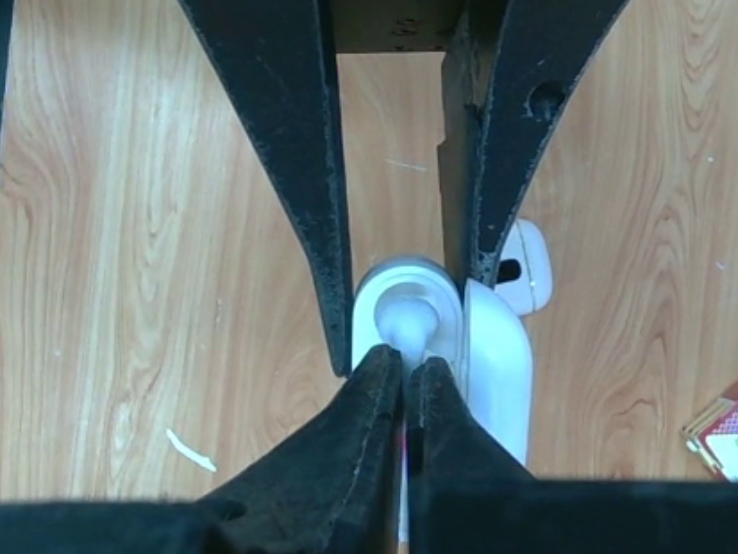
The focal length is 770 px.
Say the depth of point (63, 127). I need it in inches. Roughly is fine. Answer: 16 inches
Work out how far point (261, 256) is from the camera's viewpoint. I need it in inches. Roughly is fine. Answer: 17 inches
Distance of point (13, 256) from the lens (inches)? Roughly is fine. Answer: 16 inches
closest to cam between point (690, 243) and point (511, 394)? Answer: point (511, 394)
From point (261, 256), how far is point (261, 351) (inches)? Roughly is fine. Answer: 2 inches
depth of point (594, 177)
I need it in inches. Roughly is fine. Answer: 17 inches
Please compute the straight-line distance between point (690, 243) and point (13, 256). I need it in inches. Roughly is fine. Answer: 15 inches
What distance is there between point (511, 394) and point (63, 127) (inches)? Roughly is fine. Answer: 13 inches
